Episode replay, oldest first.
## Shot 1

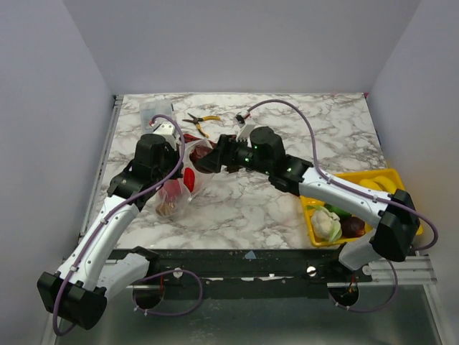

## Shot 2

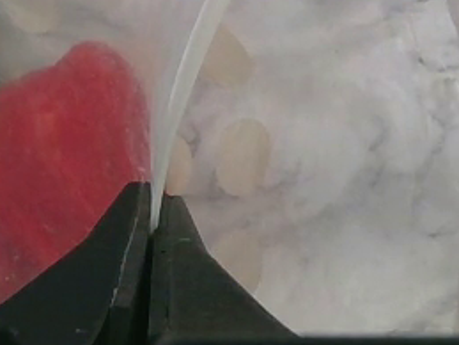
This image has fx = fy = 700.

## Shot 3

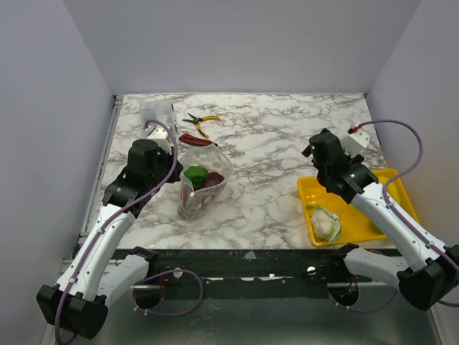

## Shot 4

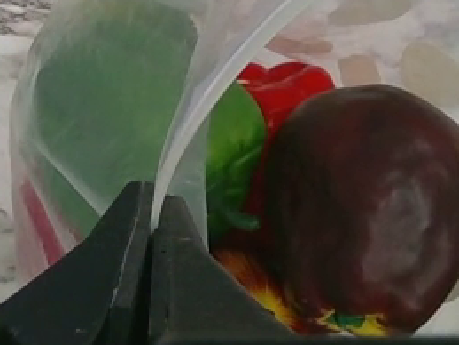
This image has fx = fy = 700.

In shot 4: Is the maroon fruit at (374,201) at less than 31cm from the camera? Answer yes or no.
yes
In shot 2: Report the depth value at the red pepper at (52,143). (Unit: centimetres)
23.8cm
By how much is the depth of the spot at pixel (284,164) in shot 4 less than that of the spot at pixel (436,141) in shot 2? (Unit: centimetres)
14.7cm
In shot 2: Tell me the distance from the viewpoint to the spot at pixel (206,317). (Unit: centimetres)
8.2cm
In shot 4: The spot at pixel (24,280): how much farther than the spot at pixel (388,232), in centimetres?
11.3cm
